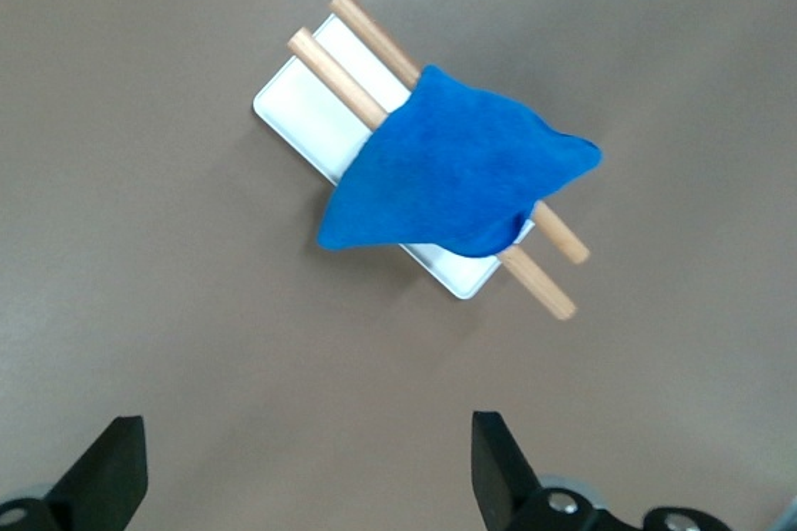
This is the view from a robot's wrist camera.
[INFO] jaw tips to the towel seen at [453, 172] forward along the gripper's axis: 15.6 cm
[INFO] side shift to align with the towel seen at [453, 172]: 7.1 cm right
[INFO] the towel seen at [453, 172] up/down offset (gripper frame): 7.3 cm up
